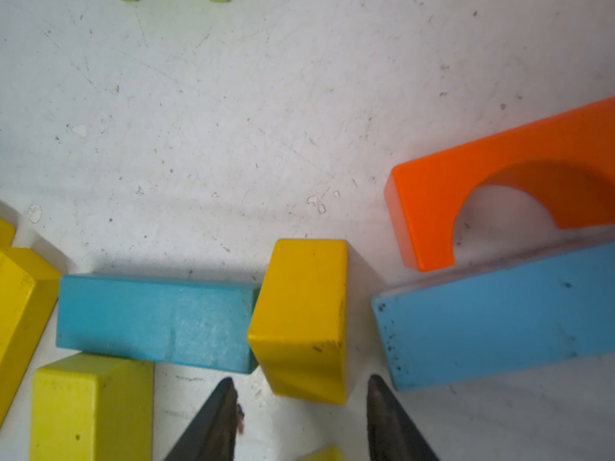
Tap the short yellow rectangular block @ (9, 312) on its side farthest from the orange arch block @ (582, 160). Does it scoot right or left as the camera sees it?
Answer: Right
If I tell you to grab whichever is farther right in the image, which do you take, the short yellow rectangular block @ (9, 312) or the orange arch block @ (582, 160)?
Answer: The orange arch block
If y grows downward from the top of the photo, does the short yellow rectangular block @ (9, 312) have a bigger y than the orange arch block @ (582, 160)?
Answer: Yes
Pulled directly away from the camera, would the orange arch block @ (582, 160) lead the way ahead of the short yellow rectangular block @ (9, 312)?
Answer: No
